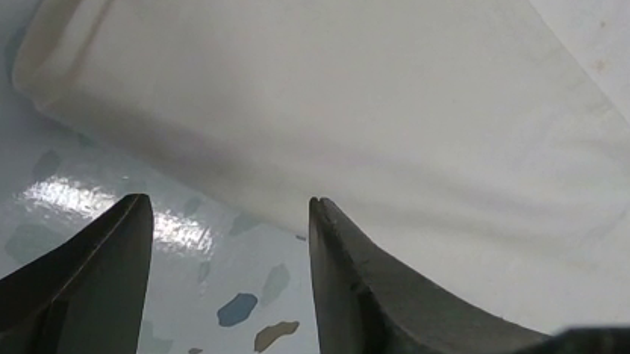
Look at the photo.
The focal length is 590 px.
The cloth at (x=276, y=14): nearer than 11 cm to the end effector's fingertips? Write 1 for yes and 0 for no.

1

